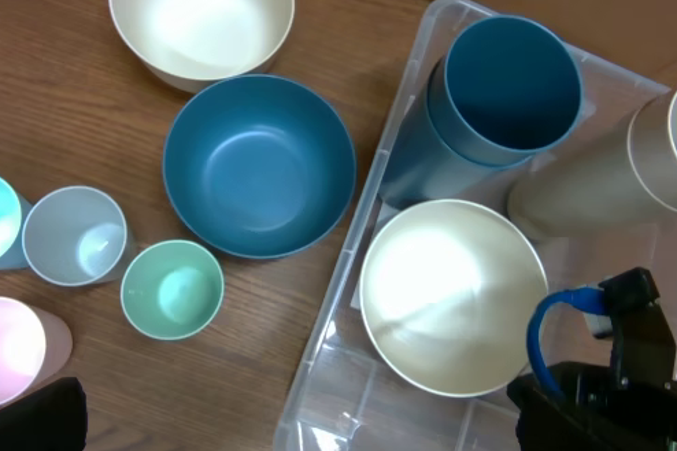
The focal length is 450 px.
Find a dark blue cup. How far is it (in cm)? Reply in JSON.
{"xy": [505, 85], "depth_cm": 31.5}
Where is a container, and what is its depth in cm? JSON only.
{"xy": [370, 435], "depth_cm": 42.2}
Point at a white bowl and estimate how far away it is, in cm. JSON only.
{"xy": [203, 39], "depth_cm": 46.9}
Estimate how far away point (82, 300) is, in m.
0.408
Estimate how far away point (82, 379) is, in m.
0.397
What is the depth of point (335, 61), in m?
0.486
